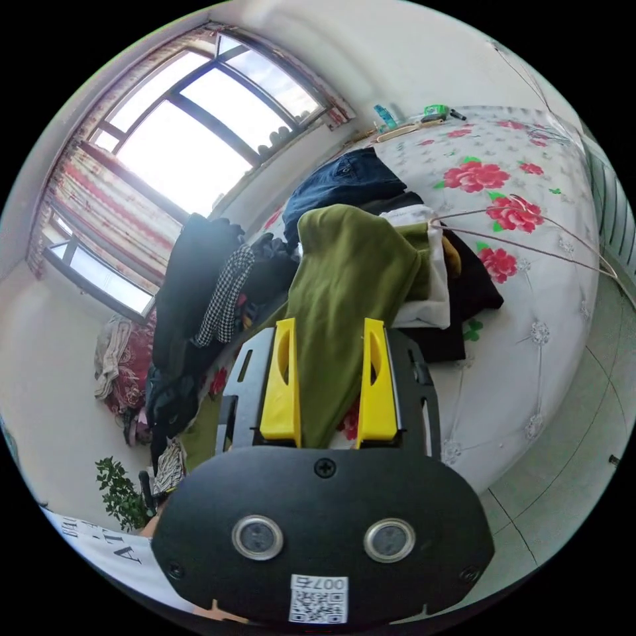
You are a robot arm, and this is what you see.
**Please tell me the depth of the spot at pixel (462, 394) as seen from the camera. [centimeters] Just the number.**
20.9

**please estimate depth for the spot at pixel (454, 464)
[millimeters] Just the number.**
167

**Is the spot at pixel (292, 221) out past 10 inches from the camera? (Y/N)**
Y

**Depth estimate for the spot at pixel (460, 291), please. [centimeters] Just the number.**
23.7

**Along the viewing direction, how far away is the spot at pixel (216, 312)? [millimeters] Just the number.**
535

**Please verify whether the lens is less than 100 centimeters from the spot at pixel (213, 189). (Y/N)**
N

